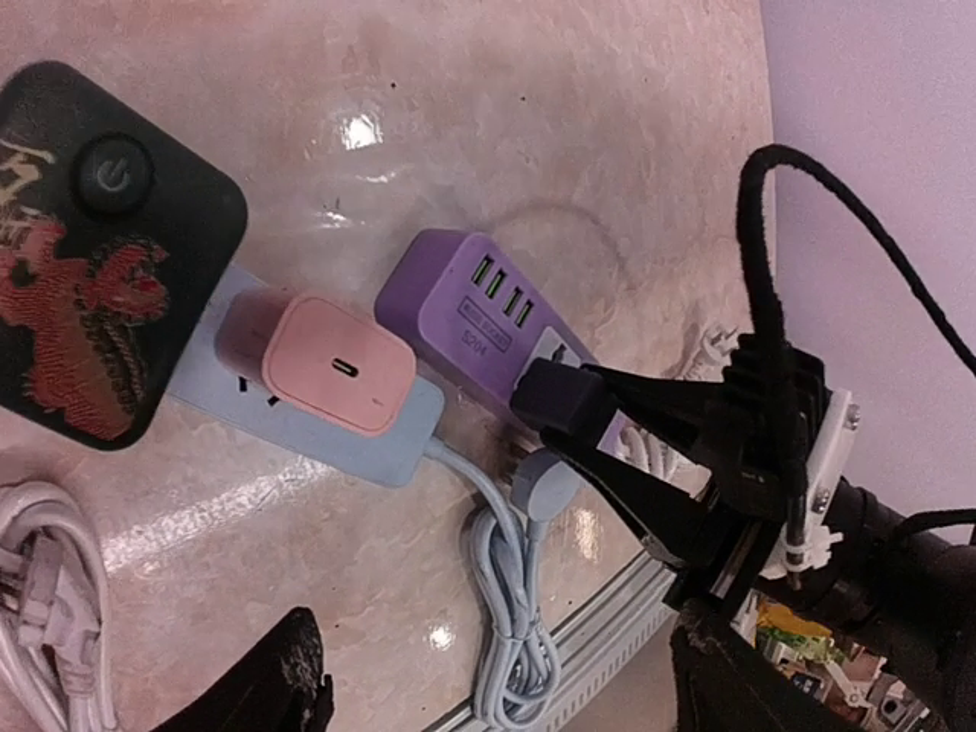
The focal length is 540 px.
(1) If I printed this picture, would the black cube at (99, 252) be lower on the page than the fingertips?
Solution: no
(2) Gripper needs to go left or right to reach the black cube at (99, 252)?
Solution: left
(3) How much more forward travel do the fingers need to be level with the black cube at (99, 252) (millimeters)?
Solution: about 11 millimeters
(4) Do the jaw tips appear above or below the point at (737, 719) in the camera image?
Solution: above
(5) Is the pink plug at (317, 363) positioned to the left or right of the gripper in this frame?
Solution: left
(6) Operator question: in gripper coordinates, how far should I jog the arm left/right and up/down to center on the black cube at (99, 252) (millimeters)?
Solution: left by 66 millimeters, up by 72 millimeters
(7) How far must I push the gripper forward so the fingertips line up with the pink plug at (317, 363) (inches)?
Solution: about 2.0 inches
